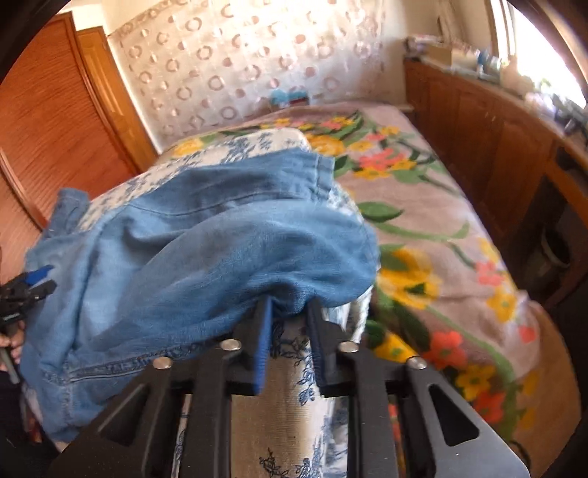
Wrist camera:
What's the spatial distance between pixel (181, 240) and pixel (163, 144) (mm)?

About 2417 mm apart.

500 mm — is pixel (137, 193) closer than that to the camera? True or false?

True

camera to pixel (282, 435) distance pls
In mm, please.

Maybe 85 mm.

I want the one farther from the camera, pixel (163, 144) or pixel (117, 296).

It's pixel (163, 144).

Between pixel (137, 193) and pixel (466, 208), what's the distance (mm)?

765 mm or so.

depth from camera for pixel (466, 208)
In mm, please.

I'd estimate 477 mm.

What's the depth of pixel (181, 240) in this frame (mm)?

About 151 mm from the camera.

Where along the depth axis is pixel (108, 268), counting from the camera (mm)?

Looks like 148 mm.

